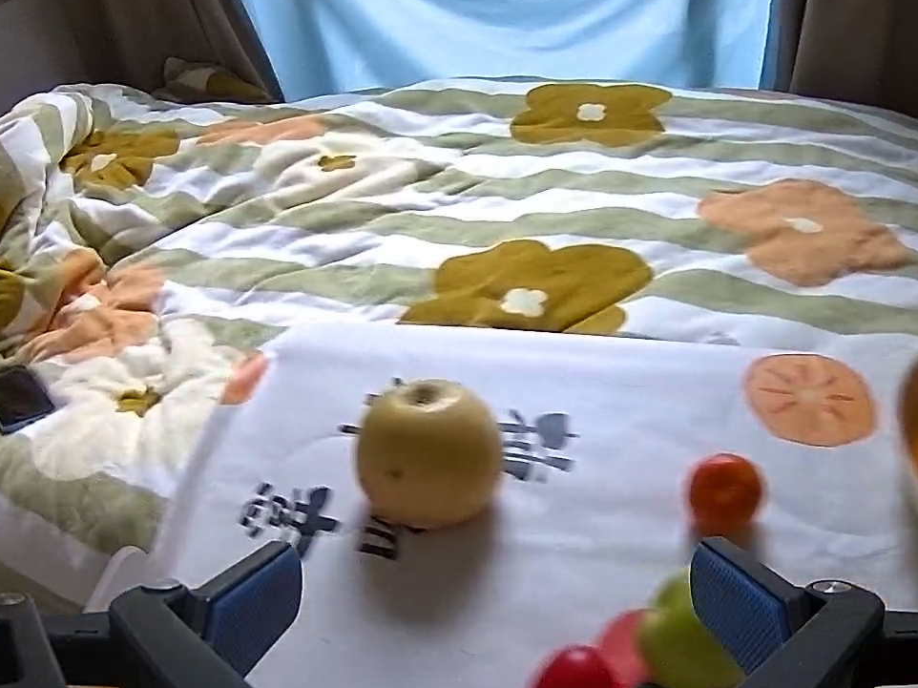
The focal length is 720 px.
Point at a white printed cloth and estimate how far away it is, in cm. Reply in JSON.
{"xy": [632, 415], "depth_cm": 39.8}
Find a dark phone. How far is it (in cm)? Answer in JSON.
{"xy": [16, 400], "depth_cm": 73.4}
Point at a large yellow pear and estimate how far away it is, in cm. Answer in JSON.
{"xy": [427, 452], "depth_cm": 32.0}
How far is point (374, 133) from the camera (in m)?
1.177
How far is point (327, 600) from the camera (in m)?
0.319
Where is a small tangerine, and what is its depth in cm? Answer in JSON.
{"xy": [724, 490], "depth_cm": 31.9}
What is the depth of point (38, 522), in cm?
60.6
